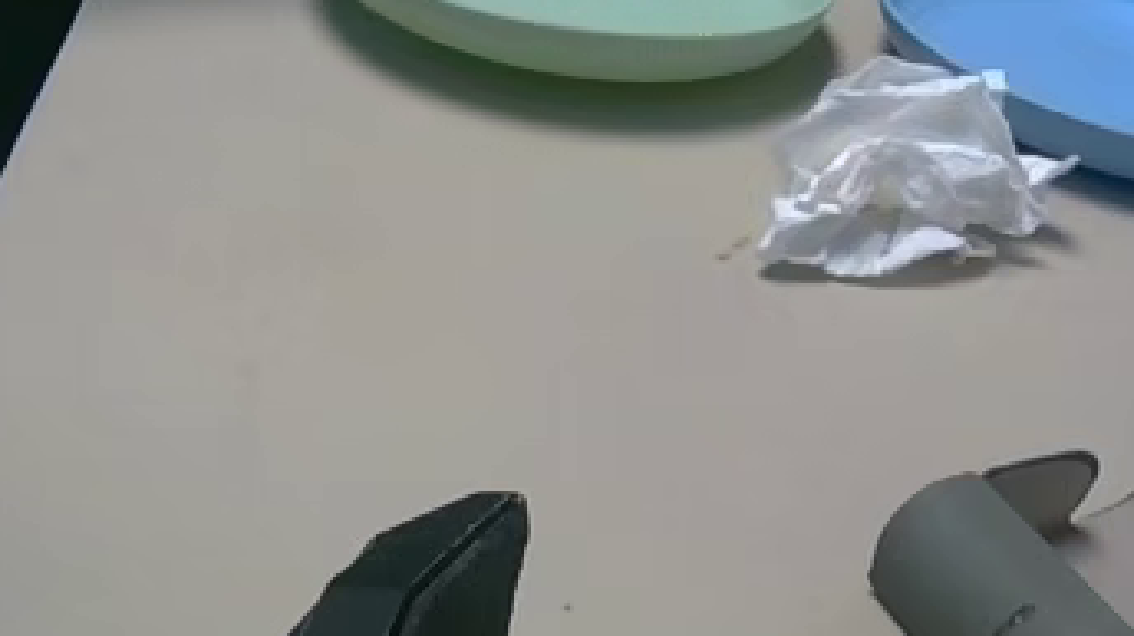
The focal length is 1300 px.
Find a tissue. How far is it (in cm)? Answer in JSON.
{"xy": [901, 163], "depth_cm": 35.2}
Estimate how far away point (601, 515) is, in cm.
26.2
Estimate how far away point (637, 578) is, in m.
0.251
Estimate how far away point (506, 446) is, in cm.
27.3
